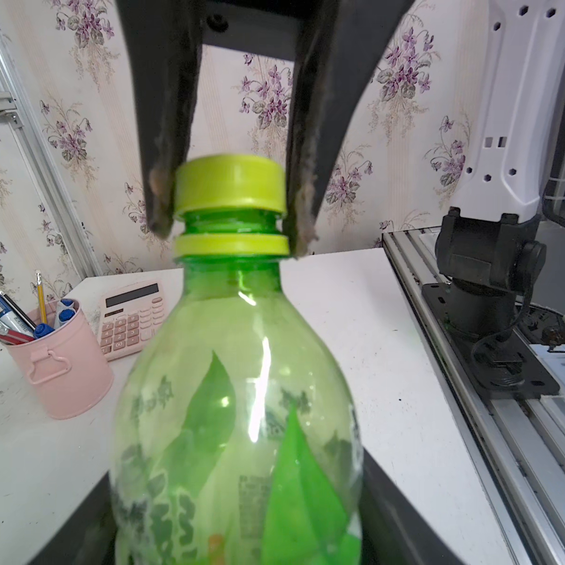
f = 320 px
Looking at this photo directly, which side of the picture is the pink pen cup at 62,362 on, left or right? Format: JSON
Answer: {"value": "left"}
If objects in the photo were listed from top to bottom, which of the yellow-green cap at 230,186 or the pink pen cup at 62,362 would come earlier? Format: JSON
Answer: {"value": "the yellow-green cap"}
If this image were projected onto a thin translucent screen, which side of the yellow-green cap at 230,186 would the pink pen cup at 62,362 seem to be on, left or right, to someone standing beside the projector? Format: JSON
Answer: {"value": "left"}
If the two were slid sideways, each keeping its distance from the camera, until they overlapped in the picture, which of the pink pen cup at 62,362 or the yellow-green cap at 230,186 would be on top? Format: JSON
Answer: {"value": "the yellow-green cap"}
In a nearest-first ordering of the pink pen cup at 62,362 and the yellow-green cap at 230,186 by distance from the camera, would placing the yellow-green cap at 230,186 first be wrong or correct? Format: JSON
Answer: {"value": "correct"}
